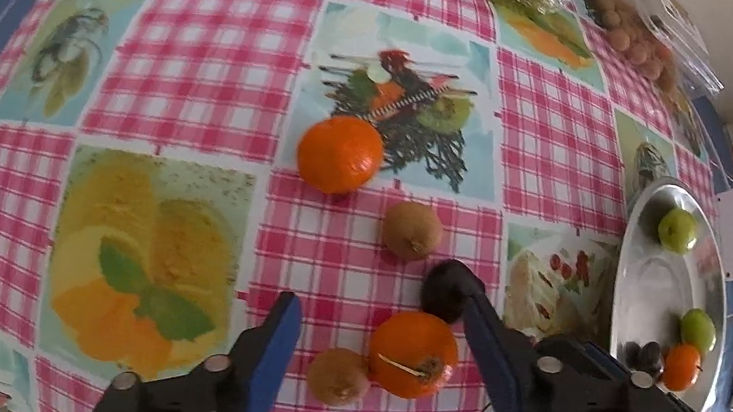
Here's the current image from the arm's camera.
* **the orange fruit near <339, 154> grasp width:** 3.6 centimetres
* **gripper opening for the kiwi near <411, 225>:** 2.5 centimetres
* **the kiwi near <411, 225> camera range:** 13.8 centimetres
